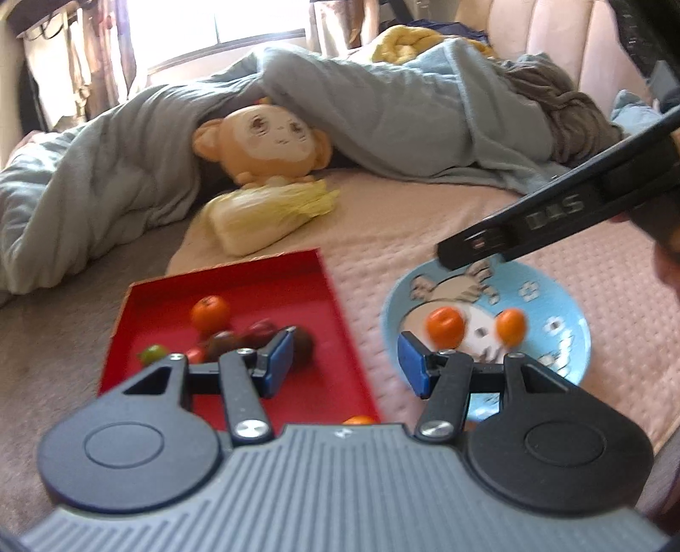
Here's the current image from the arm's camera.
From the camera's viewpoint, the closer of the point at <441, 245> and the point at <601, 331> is the point at <441, 245>.
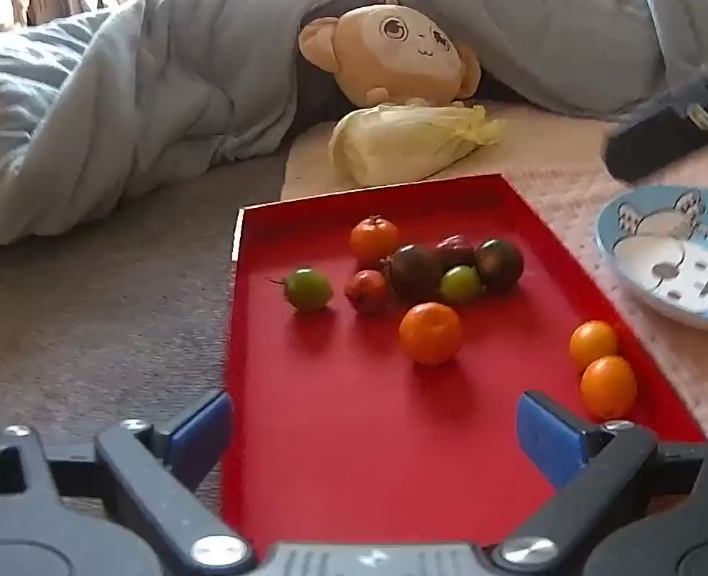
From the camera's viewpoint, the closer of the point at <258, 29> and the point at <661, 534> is the point at <661, 534>.
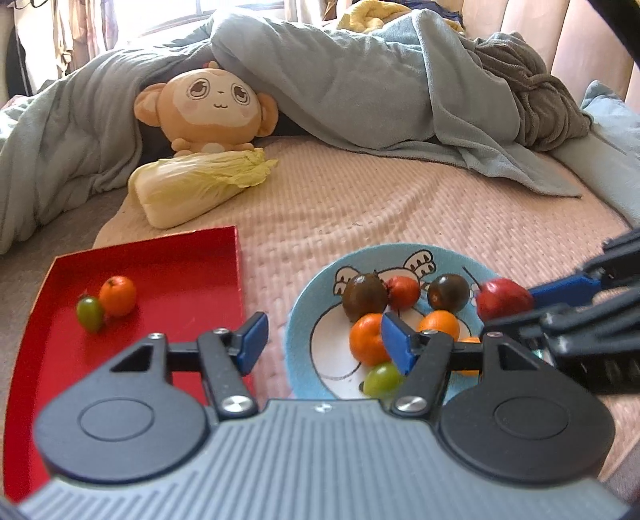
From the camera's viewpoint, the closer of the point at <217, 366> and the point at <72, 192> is the point at <217, 366>.
